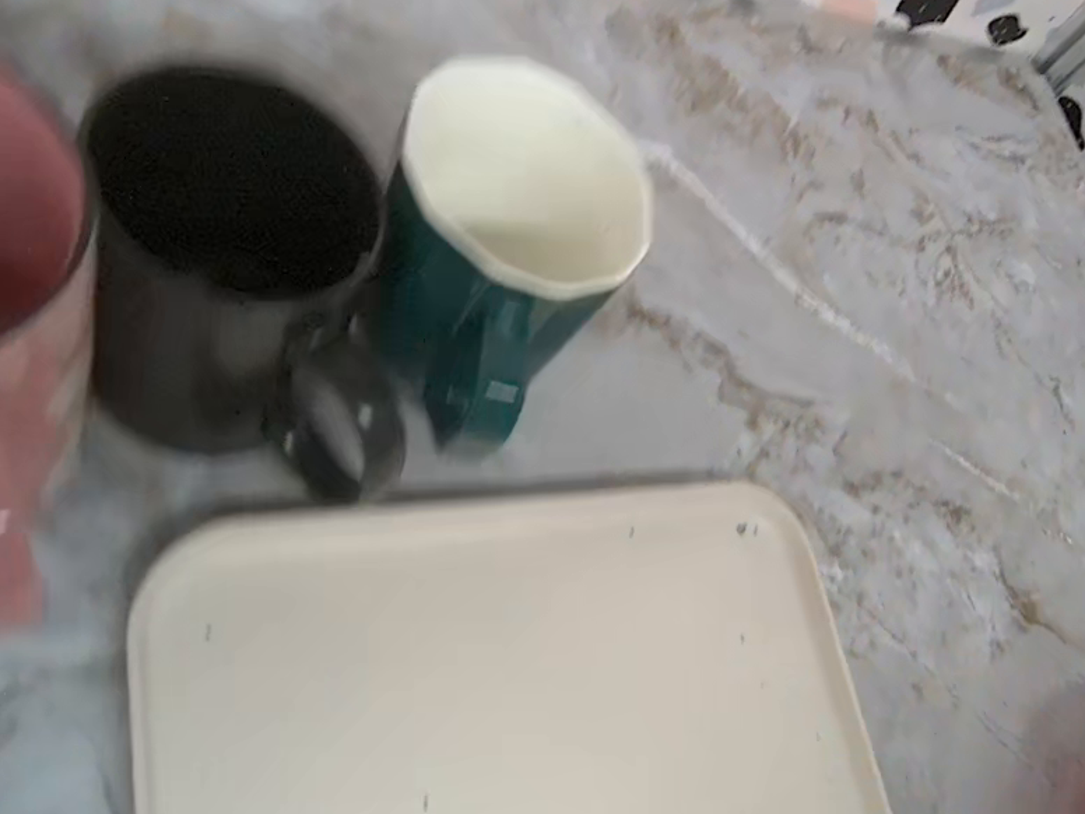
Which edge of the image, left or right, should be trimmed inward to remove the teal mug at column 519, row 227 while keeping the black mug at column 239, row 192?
right

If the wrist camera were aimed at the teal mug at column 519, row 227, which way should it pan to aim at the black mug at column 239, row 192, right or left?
left

